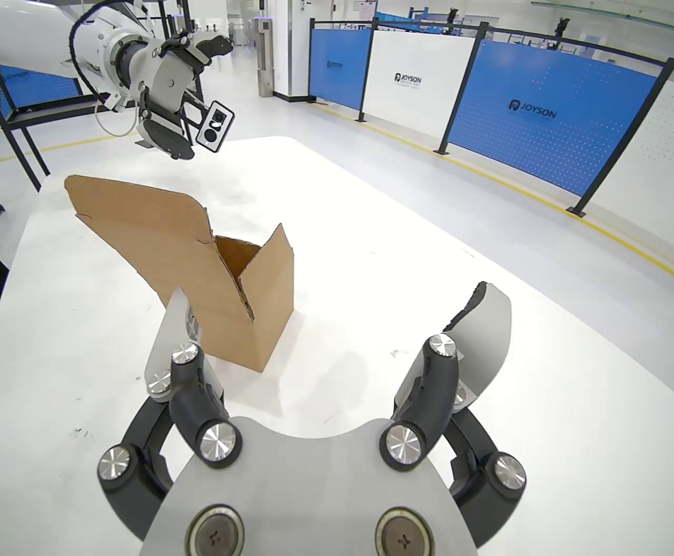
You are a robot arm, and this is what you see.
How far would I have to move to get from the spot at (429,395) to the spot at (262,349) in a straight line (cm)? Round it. 17 cm.
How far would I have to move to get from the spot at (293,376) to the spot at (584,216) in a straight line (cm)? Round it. 292 cm.
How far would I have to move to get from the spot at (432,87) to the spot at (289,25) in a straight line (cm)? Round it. 235 cm.
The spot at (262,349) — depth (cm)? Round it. 21 cm.
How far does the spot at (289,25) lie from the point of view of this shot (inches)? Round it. 134 in.
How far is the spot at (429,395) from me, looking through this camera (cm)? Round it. 7 cm.
